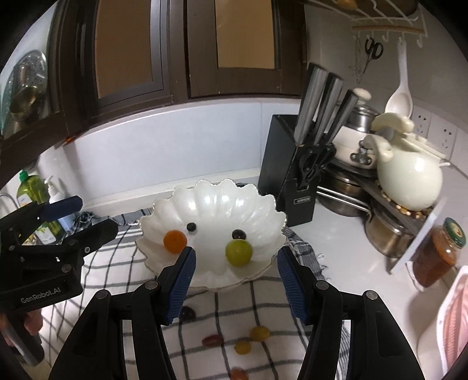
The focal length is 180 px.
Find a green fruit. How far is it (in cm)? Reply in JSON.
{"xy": [239, 250], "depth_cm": 29.0}
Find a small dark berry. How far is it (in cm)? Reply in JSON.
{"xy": [237, 234], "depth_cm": 34.6}
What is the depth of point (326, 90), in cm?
19.7
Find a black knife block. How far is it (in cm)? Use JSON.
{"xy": [280, 173], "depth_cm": 34.0}
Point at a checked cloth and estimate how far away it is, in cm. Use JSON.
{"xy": [116, 268], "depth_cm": 30.1}
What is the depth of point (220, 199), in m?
0.43
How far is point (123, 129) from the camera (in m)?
0.34
